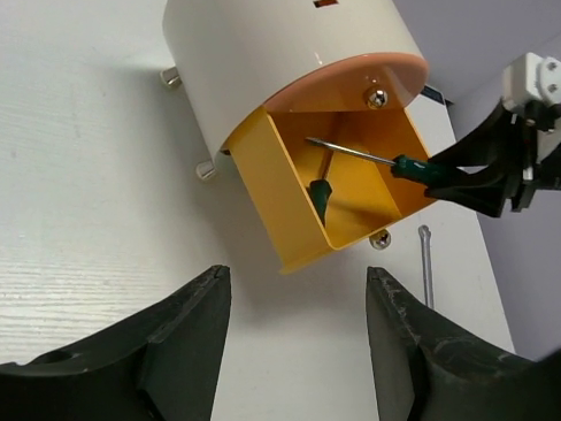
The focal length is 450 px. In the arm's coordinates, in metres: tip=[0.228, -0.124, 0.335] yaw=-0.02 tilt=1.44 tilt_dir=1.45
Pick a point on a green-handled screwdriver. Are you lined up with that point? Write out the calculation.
Green-handled screwdriver: pixel (415, 170)
Going straight down, the gripper lands at: (64, 395)
Offset right in the image ≈ 0.229 m
Offset up in the image ≈ 0.217 m
Image right, in the arm's axes = (cos(yaw), sin(yaw)) = (cos(-0.02), sin(-0.02)) = (1.000, -0.020)
Image up, in the arm's axes = (-sin(yaw), cos(yaw)) = (0.020, 1.000)
Move = offset right × image right + offset up × image up = 0.229 × (1.000, -0.020) + 0.217 × (0.020, 1.000) = (0.233, 0.212) m
Target = tip + move = (0.228, -0.124) + (0.233, 0.212) = (0.461, 0.088) m
Length of the move = √(0.233² + 0.212²) = 0.315 m
Lined up (within 0.02 m)? 0.315 ≥ 0.02, so no
